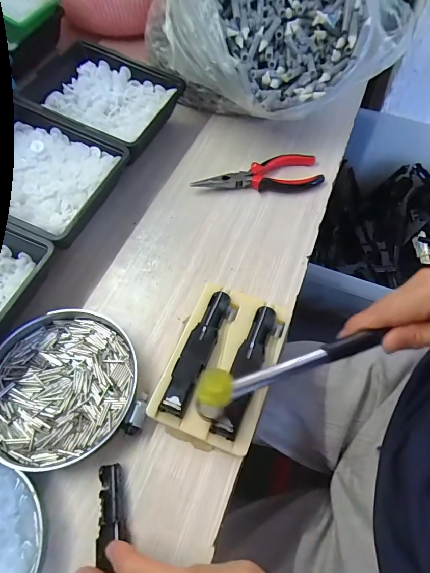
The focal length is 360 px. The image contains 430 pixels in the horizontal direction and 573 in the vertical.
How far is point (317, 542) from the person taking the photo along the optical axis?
1.202 feet

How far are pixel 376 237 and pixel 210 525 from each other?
0.57m

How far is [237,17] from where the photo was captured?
17.18 inches

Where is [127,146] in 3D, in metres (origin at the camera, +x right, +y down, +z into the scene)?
(-0.100, -0.159, 0.413)

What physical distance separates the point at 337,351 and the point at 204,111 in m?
0.40

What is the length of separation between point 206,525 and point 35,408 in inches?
6.76

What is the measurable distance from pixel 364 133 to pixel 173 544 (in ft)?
2.19

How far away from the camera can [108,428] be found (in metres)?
0.30

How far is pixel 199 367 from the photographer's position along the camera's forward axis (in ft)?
1.02

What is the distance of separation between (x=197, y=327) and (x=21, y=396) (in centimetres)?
16.6

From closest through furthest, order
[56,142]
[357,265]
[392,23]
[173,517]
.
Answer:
1. [173,517]
2. [56,142]
3. [392,23]
4. [357,265]

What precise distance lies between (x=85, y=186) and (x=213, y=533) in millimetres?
352

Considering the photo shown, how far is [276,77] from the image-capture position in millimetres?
432

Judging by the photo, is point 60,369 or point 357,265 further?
point 357,265

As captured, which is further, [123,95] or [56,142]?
[123,95]

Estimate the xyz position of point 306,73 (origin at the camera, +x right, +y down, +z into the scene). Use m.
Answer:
(0.110, -0.256, 0.435)

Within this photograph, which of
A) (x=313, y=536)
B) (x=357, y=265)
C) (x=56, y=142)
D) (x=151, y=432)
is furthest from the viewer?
(x=357, y=265)

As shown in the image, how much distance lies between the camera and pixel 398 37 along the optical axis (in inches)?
18.58

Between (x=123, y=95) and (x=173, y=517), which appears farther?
(x=123, y=95)

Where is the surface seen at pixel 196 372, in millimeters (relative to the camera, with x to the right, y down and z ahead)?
(-15, 73, 309)

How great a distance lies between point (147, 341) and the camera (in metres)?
0.35

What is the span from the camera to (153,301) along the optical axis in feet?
1.23

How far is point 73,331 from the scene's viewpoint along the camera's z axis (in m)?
0.35
